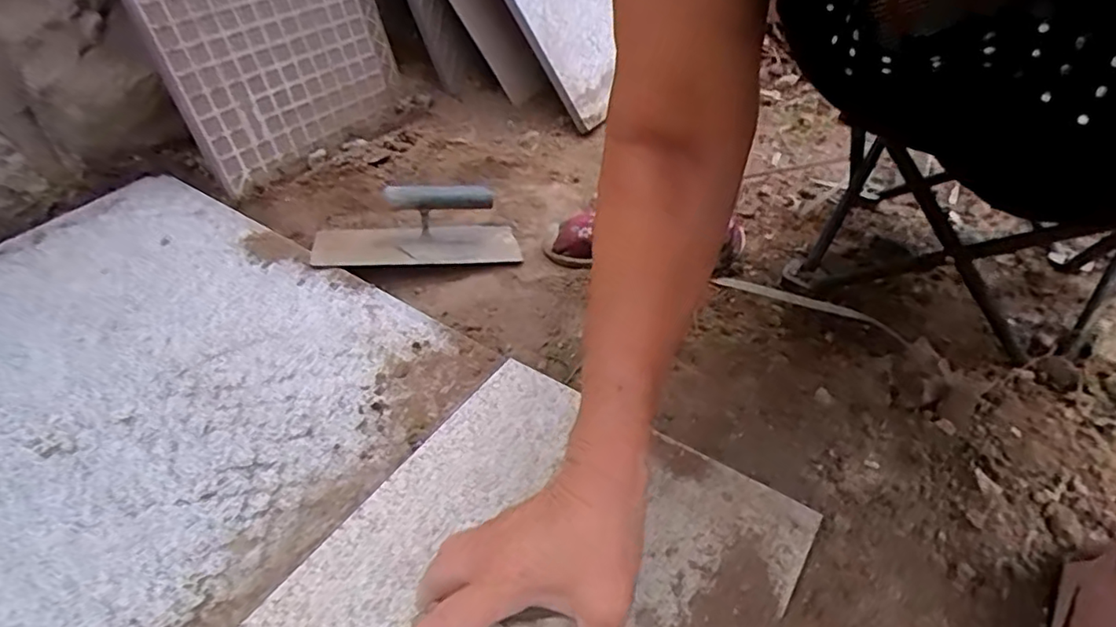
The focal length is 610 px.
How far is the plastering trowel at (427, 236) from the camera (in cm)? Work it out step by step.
Endpoints: (310, 250), (519, 246)
Physical size ≈ 24.8 cm
Apparent size = √((519 - 310)² + (250 - 246)²) = 209 px
Depth = focal length · physical size / apparent size = 610 · 24.8 / 209 = 72.4 cm
